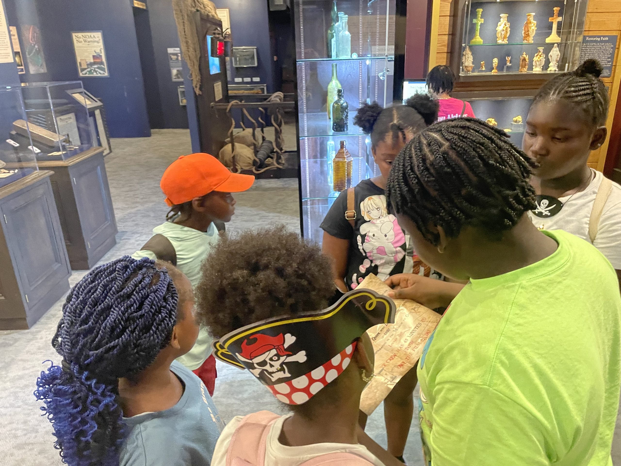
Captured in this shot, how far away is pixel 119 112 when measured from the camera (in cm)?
1020

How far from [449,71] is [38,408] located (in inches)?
151

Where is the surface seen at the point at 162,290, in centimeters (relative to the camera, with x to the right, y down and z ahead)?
(-34, 13, 95)

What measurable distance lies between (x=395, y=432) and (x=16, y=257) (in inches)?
109

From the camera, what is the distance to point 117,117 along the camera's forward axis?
403 inches

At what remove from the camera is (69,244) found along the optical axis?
12.4 ft

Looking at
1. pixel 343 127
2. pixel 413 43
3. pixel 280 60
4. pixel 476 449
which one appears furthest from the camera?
pixel 280 60

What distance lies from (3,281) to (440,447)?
3229 millimetres

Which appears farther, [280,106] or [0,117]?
[280,106]

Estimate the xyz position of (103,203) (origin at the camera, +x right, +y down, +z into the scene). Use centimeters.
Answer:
(-209, -30, 417)

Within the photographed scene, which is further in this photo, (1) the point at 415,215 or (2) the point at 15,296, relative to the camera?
(2) the point at 15,296

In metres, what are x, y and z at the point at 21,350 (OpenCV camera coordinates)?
(-1.94, 0.79, 2.77)

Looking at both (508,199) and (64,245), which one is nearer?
(508,199)

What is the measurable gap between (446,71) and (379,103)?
1.12 metres

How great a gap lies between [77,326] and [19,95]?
308 cm

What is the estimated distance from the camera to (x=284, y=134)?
903 cm

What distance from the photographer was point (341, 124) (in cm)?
288

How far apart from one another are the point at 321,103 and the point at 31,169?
2.34 m

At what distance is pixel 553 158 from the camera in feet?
4.34

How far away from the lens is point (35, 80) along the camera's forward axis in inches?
367

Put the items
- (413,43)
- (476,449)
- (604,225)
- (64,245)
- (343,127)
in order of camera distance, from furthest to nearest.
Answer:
(413,43) → (64,245) → (343,127) → (604,225) → (476,449)

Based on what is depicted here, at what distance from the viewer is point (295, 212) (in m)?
5.19

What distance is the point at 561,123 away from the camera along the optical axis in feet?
4.22
